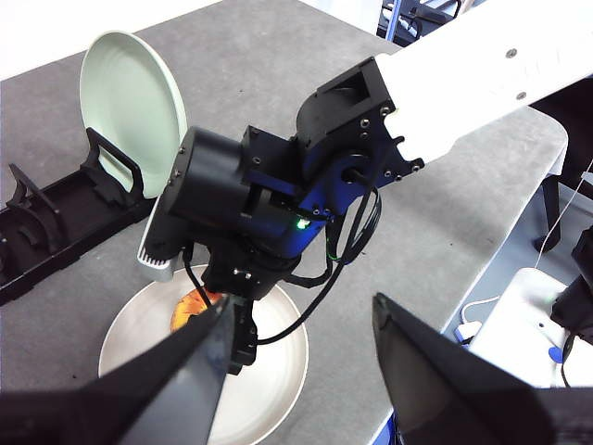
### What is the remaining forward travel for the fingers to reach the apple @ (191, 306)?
26.2 centimeters

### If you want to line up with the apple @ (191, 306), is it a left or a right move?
Left

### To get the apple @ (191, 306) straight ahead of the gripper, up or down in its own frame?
Down

